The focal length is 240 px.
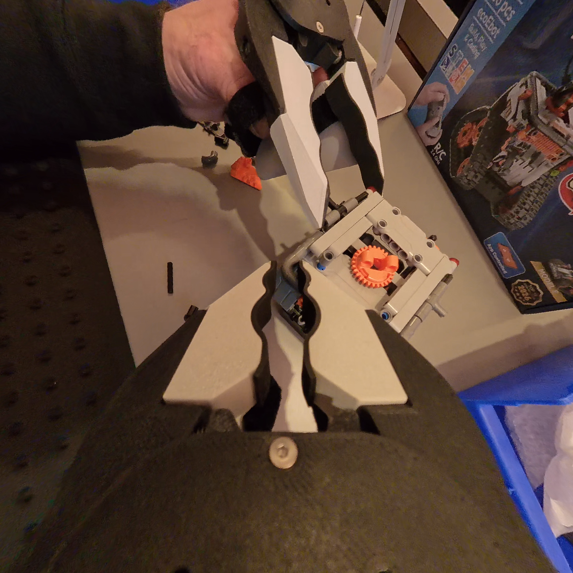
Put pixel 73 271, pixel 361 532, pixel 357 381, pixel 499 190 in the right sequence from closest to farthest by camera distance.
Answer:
pixel 361 532 → pixel 357 381 → pixel 73 271 → pixel 499 190

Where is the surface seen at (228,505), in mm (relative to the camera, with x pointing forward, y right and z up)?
(42, -10, -39)

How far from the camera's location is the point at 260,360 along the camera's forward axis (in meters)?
0.073

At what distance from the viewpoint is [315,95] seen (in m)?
0.184

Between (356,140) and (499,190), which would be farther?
(499,190)

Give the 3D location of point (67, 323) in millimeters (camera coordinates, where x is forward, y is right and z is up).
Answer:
(193, -176, -30)

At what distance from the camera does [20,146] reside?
218 mm

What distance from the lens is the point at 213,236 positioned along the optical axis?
0.255m

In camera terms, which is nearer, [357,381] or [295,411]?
[357,381]

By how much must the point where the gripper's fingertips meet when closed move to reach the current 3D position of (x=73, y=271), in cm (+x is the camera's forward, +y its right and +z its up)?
(5.4, -18.3, -0.2)

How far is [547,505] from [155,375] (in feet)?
1.057

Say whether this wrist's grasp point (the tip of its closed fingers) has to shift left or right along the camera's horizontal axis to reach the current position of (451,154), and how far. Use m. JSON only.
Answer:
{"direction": "right", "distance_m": 0.213}

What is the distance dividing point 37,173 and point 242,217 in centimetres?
19.2

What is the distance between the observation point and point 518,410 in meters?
0.223

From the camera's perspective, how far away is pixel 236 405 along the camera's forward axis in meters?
0.069

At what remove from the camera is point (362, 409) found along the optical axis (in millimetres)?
62

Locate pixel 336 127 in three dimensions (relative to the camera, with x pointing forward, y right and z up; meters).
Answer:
(0.187, 0.039, 0.124)

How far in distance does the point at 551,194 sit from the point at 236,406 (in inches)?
13.16

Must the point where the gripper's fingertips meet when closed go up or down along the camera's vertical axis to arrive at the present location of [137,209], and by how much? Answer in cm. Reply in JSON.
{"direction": "up", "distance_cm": 6.6}

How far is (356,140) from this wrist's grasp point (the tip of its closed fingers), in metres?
0.110

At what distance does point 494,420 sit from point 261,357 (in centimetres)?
22.3

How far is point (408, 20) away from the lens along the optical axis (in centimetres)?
43.2

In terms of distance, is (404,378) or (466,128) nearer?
(404,378)

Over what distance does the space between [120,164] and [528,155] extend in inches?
16.58

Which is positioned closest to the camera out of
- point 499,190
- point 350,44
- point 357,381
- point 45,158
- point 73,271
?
point 357,381

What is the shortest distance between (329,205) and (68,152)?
0.901 ft

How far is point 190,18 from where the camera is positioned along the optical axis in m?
0.152
